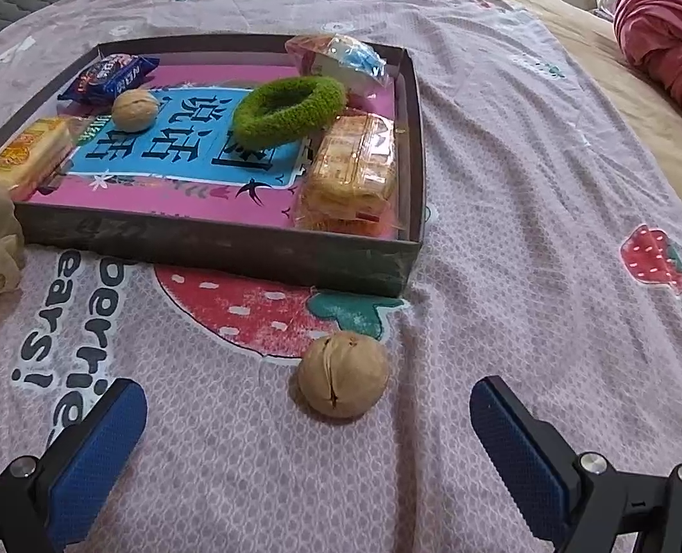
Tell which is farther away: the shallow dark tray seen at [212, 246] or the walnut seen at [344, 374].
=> The shallow dark tray.
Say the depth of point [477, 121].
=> About 0.27 m.
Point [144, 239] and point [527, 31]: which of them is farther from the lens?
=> Point [527, 31].
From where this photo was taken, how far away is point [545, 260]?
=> About 0.19 m.
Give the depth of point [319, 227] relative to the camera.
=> About 0.19 m.
